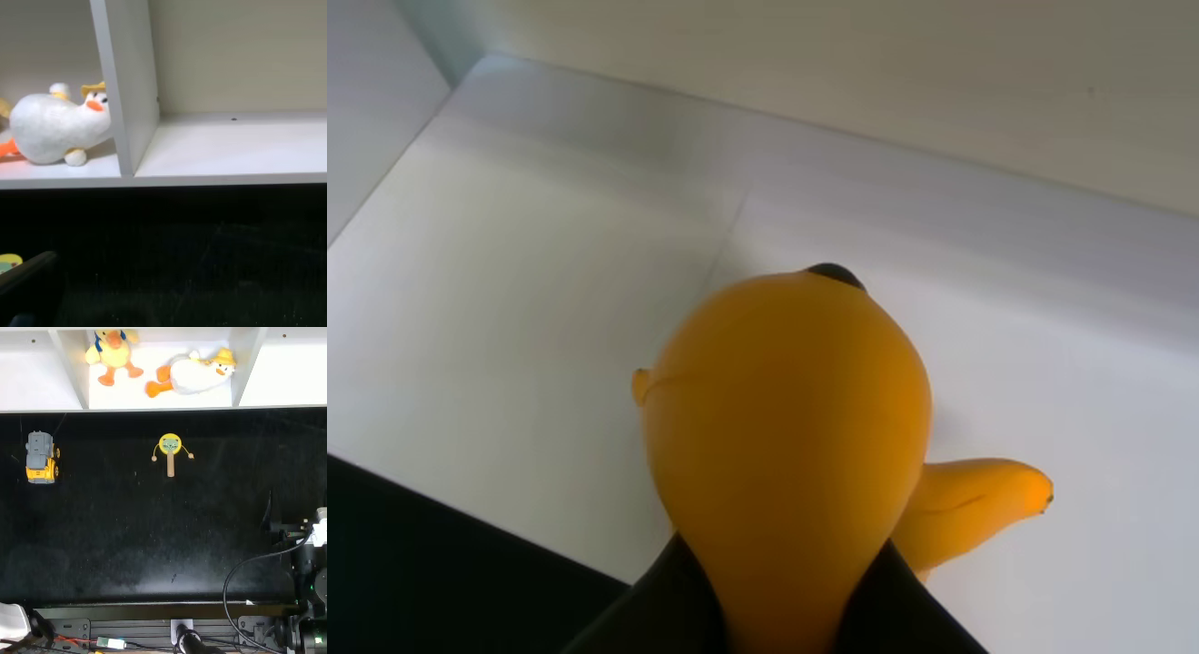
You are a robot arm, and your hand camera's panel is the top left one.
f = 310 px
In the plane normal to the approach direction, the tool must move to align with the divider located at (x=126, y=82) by 0.089 m to the left and 0.000 m up.
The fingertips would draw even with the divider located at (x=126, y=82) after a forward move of 0.238 m.
